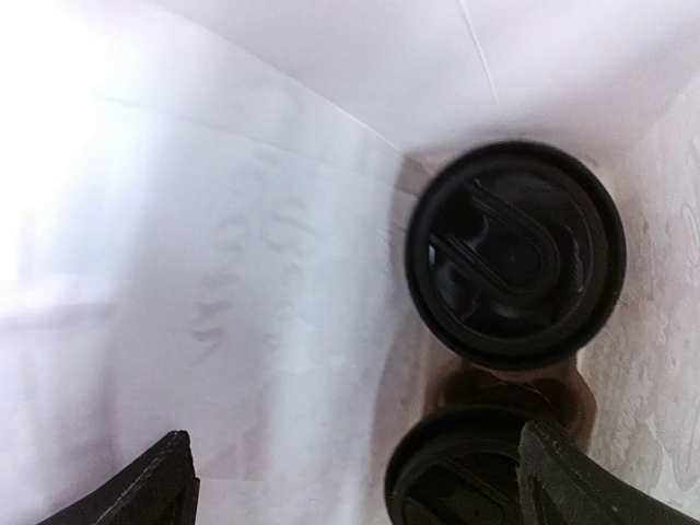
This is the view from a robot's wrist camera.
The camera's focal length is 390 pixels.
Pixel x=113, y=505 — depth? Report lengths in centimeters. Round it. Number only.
6

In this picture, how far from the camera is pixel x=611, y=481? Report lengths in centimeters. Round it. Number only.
6

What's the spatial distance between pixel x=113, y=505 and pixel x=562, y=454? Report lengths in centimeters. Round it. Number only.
10

